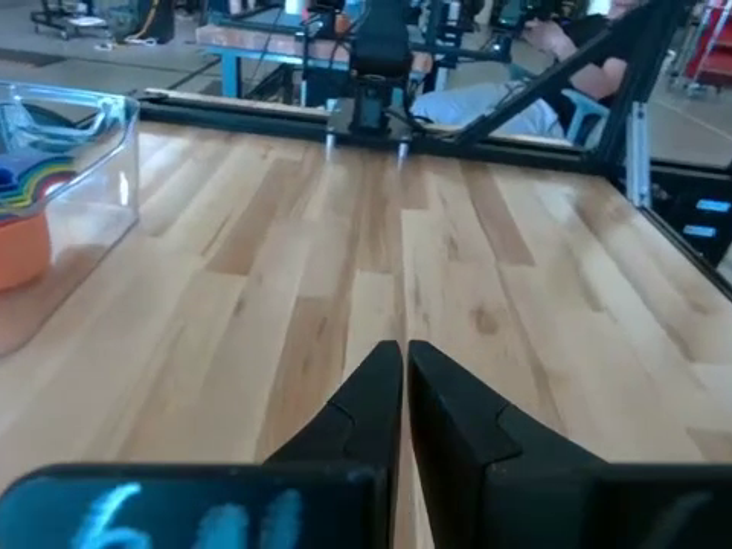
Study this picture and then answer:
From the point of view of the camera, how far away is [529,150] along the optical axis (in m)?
0.759

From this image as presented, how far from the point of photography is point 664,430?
12.51 inches

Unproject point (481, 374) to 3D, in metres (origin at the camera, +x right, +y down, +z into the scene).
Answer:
(0.081, 0.070, 0.346)

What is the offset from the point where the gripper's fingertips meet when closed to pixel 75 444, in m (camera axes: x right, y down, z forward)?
(-0.166, 0.071, 0.152)

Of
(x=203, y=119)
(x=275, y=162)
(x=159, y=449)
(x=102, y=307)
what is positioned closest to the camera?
(x=159, y=449)

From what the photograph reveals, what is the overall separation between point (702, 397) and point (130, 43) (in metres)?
5.434

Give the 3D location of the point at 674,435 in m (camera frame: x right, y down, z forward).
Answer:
(0.199, 0.104, 0.315)

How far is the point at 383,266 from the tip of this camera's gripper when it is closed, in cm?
34.8

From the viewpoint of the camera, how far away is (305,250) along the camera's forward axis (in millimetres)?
462

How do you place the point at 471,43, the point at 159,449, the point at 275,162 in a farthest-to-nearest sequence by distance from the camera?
the point at 471,43 > the point at 275,162 > the point at 159,449

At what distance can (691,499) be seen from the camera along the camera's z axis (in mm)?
36

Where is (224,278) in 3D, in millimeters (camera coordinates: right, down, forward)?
(-117, 3, 410)

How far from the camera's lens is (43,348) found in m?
0.319

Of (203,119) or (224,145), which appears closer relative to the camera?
(224,145)

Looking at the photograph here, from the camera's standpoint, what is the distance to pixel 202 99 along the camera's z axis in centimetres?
79.3

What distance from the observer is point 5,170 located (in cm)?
36.0

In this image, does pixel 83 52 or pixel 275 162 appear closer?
pixel 275 162

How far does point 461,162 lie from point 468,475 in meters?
0.703

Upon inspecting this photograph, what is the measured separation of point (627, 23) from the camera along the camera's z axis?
2.157ft

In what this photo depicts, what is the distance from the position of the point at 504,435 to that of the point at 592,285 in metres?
0.449

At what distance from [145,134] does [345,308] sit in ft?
1.521

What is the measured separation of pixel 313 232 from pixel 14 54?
15.416ft

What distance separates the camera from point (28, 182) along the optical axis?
36.0 centimetres

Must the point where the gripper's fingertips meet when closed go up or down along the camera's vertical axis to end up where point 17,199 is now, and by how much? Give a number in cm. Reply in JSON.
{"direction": "up", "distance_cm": 7.3}

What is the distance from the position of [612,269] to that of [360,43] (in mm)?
420

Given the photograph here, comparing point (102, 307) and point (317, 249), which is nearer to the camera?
point (102, 307)

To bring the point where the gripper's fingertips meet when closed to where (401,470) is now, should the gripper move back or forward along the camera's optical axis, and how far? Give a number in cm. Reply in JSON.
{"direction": "forward", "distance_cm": 16.2}
